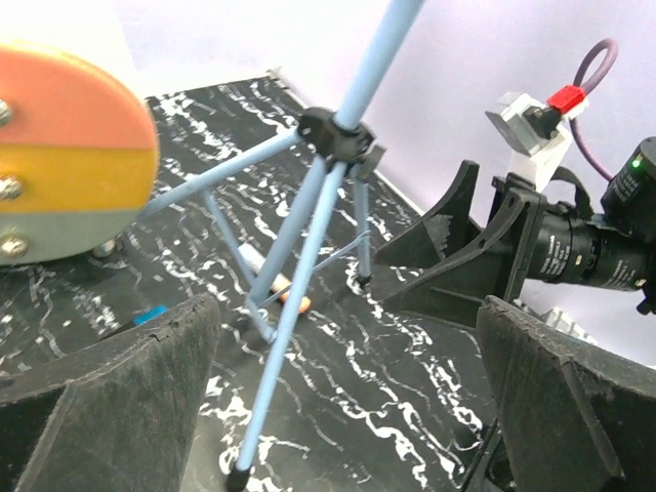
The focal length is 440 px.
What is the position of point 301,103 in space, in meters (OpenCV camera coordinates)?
(-0.050, -0.283, 0.886)

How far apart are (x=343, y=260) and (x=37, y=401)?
0.59 m

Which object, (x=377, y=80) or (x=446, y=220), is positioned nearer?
(x=377, y=80)

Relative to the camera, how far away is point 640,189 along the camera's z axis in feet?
0.91

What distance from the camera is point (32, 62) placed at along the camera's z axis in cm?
31.4

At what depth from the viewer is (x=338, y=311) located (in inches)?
23.29

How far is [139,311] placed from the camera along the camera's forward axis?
0.48m

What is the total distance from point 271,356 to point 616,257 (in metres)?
0.27

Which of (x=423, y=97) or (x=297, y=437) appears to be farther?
(x=423, y=97)

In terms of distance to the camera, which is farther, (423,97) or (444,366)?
(423,97)

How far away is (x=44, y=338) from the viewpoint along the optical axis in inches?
16.96

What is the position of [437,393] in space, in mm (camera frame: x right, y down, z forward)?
(143, 192, 569)

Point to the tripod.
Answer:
[337,138]

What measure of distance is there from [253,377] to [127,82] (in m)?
0.31

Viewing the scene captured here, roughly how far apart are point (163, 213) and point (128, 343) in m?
0.51

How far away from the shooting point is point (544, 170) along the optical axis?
30.0cm

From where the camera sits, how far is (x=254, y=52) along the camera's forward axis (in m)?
0.85

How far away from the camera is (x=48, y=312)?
17.60 inches
